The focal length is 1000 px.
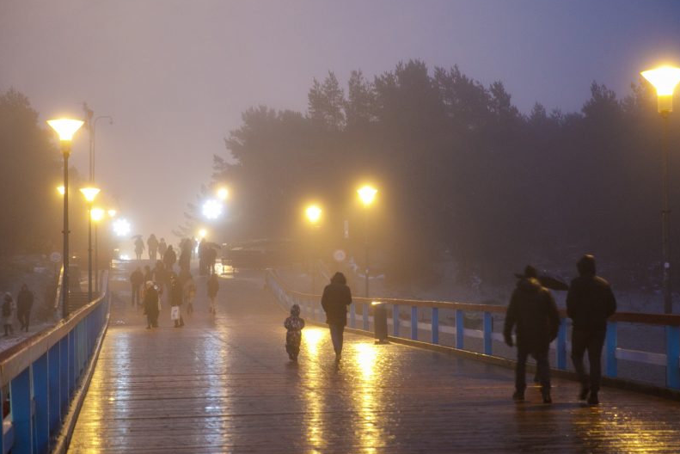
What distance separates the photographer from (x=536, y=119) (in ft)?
242

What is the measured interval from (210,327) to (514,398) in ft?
71.4

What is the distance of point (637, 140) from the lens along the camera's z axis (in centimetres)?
6073

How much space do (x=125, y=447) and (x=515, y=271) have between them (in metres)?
53.0

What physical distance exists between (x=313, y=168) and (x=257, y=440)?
2396 inches

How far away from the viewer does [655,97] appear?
197ft

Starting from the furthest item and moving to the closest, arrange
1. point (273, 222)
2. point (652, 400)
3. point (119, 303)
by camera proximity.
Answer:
point (273, 222)
point (119, 303)
point (652, 400)

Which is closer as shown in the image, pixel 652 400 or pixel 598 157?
pixel 652 400

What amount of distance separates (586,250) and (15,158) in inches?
1392

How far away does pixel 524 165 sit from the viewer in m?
64.5

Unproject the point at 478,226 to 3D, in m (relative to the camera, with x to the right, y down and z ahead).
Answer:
(8.44, -0.03, 60.69)

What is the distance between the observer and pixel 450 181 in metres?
60.9

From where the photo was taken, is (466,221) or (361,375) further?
(466,221)

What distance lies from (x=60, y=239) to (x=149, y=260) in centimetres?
1254

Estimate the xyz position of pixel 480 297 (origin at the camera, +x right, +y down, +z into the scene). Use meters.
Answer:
(8.64, 4.30, 61.02)

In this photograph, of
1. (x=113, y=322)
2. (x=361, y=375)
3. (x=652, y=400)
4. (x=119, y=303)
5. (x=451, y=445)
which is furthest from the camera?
(x=119, y=303)

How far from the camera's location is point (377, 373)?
15.2m

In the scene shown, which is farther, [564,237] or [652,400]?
[564,237]

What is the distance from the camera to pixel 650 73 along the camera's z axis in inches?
576

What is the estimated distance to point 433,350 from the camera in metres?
20.2

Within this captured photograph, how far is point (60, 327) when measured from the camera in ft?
31.2

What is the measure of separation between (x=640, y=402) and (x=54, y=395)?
249 inches

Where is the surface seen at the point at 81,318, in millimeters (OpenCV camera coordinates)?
(-3570, 1263, 13773)
